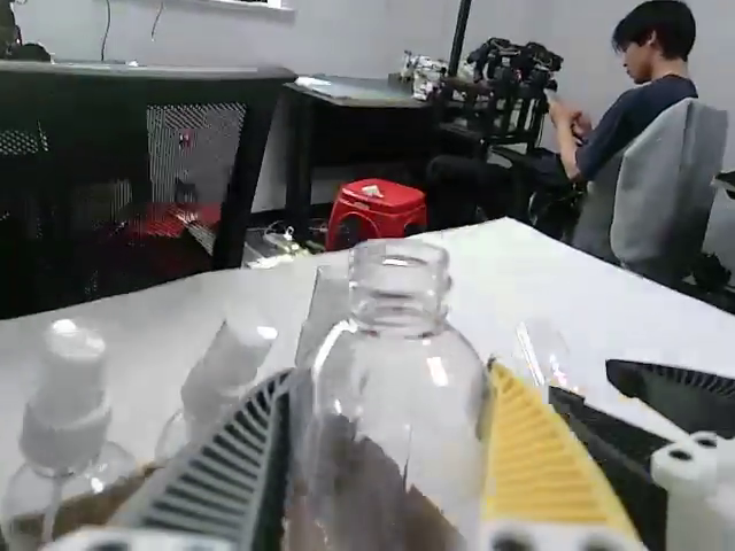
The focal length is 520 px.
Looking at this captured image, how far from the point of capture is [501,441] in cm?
9.8

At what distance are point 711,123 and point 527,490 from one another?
164.9cm

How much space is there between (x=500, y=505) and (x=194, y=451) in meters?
0.053

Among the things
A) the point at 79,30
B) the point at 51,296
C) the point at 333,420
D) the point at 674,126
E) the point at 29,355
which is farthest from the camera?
the point at 79,30

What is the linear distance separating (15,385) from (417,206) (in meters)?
1.435

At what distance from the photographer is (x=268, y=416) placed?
0.102 metres

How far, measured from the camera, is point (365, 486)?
3.95 inches

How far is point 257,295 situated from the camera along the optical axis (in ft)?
1.653

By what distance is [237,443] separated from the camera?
9.4cm

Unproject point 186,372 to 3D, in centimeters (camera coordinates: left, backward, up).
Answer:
(13.6, -39.0, -7.5)

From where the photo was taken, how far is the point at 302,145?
222.5 cm

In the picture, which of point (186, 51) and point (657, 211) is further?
point (186, 51)

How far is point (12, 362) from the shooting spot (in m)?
0.385

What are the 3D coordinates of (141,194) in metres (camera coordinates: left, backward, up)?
(0.239, -0.548, 0.083)

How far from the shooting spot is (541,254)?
65.2 cm

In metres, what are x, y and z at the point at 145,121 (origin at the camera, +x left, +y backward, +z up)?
(0.216, -0.503, 0.147)

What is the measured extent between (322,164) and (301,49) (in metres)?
0.672

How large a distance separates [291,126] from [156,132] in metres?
1.833

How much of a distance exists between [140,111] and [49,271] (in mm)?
199

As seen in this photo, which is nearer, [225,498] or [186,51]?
[225,498]

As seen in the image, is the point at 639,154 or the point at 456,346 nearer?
the point at 456,346

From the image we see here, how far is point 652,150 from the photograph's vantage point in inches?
54.85

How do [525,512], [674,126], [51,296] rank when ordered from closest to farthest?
[525,512] < [51,296] < [674,126]
